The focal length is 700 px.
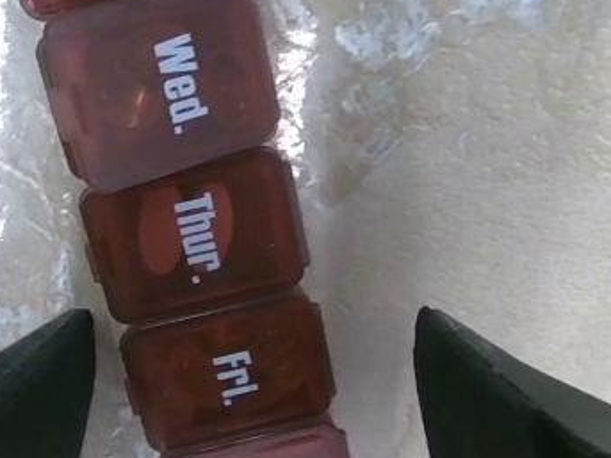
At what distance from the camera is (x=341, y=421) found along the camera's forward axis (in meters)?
0.168

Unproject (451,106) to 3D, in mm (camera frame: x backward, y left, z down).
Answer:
(-155, -31, -27)

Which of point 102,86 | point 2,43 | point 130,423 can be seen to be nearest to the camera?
point 102,86

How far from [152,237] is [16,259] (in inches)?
1.60

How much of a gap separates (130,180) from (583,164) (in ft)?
0.339

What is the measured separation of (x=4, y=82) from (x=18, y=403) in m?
0.072

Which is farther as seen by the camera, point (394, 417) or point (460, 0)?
point (394, 417)

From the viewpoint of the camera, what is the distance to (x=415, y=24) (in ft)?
0.492

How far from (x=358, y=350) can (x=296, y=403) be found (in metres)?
0.029

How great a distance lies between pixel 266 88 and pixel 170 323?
0.048m

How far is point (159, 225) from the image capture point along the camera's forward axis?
0.126 meters

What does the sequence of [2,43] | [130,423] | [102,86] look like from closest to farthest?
1. [102,86]
2. [2,43]
3. [130,423]

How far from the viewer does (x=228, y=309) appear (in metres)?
0.134

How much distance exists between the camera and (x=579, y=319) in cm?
17.2

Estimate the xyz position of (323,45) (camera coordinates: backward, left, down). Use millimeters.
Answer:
(-148, -4, -38)

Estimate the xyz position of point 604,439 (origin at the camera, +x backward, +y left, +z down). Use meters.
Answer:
(-0.083, -0.035, 0.024)

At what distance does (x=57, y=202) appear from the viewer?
0.147 metres

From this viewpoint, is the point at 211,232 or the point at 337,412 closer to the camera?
the point at 211,232

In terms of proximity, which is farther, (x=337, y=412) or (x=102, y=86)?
(x=337, y=412)

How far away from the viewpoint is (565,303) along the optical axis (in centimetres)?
17.0

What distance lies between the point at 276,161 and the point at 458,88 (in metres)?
0.049

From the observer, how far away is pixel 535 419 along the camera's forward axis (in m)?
0.089

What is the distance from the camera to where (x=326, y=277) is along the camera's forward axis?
6.29 inches
